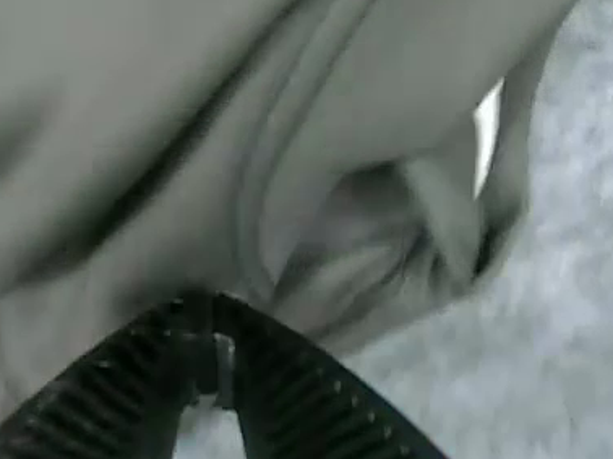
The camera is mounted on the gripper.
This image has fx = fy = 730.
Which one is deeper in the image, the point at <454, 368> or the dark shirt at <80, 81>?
The point at <454, 368>

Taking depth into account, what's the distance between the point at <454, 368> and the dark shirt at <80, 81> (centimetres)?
9.5cm

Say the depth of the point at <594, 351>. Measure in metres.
0.155m

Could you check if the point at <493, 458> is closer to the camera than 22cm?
Yes

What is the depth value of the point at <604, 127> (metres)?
0.133m

